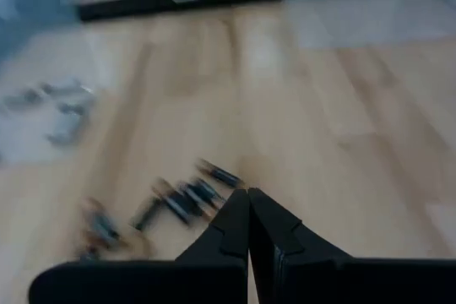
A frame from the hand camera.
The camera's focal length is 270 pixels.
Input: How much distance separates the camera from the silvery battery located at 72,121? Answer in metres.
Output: About 0.304 metres from the camera.
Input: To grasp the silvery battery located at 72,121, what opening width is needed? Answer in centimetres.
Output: 3.1 centimetres, roughly.
